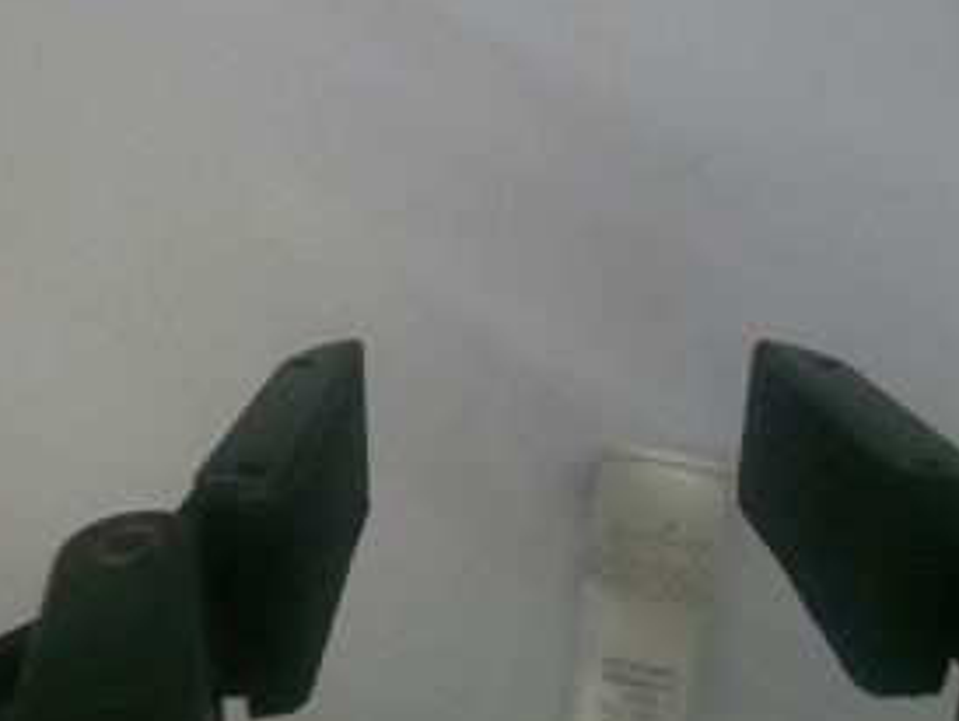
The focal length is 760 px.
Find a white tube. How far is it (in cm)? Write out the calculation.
Pixel: (645, 617)
Edge pixels: (580, 604), (705, 622)
Apparent size = √((705 − 580)² + (622 − 604)²) = 126 px
Actual size ≈ 2.2 cm
Depth = focal length × actual size ÷ apparent size = 760 × 2.2 ÷ 126 = 13.3 cm
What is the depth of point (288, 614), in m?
0.07
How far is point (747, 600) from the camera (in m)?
0.15
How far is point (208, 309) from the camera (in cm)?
16.4
